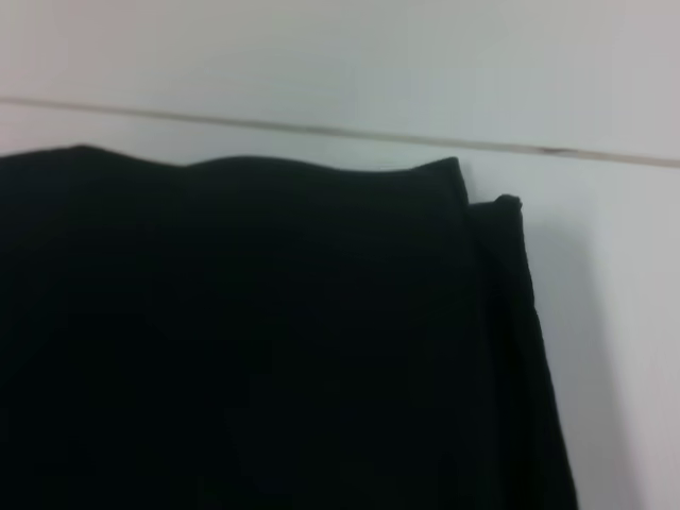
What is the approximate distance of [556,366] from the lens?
0.239m

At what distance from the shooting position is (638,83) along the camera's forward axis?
0.302 meters

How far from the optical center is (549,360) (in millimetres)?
241

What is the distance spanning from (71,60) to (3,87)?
1.57 inches

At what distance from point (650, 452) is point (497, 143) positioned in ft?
0.473

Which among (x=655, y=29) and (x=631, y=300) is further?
(x=655, y=29)

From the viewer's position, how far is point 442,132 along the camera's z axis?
0.303 meters

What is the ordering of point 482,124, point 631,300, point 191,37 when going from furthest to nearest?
point 191,37, point 482,124, point 631,300

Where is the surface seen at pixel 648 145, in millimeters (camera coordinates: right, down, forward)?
(132, -49, 283)

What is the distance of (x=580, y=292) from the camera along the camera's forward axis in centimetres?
25.3

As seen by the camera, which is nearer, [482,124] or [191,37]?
[482,124]

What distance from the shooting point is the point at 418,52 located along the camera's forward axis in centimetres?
33.2

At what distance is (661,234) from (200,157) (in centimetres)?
20.8

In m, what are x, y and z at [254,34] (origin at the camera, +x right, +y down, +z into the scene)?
(-0.050, -0.122, 0.355)

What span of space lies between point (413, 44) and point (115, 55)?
165 mm

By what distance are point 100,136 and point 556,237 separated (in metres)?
0.227

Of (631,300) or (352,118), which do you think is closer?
(631,300)

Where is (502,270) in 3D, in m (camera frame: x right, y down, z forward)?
(0.061, 0.005, 0.254)

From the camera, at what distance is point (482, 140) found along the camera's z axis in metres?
0.297

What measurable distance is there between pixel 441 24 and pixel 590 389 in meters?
0.204

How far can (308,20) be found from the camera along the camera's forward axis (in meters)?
0.355

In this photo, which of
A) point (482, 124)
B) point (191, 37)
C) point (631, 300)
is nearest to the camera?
point (631, 300)

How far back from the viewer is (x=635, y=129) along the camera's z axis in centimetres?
28.9
